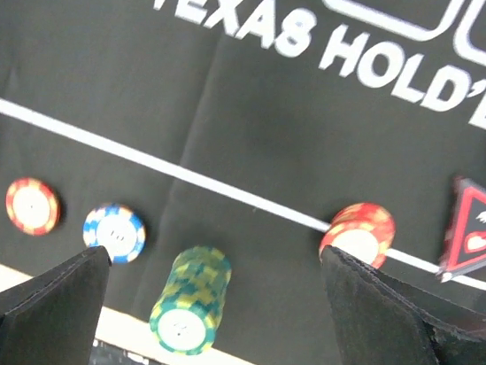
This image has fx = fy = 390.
From the end effector fingertips to the chip @ (34, 209) it is 7.3 inches.
